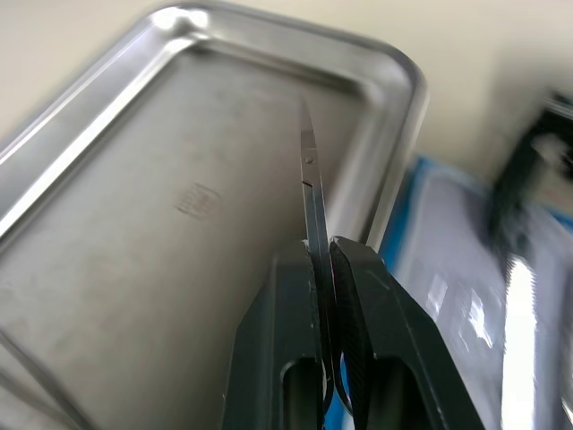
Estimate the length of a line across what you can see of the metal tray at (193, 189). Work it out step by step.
Real size ≈ 25.6 cm
Edges: (40, 358), (338, 32)
Apparent size = √((338 - 40)² + (358 - 32)²) = 442 px
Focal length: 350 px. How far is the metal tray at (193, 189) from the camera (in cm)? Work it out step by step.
Distance = focal length × real size / apparent size = 350 × 25.6 / 442 = 20.3 cm
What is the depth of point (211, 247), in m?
0.184
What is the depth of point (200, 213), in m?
0.195
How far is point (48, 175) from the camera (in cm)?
20.4
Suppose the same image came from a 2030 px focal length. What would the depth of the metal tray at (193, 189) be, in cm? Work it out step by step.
Distance = focal length × real size / apparent size = 2030 × 25.6 / 442 = 117.6 cm
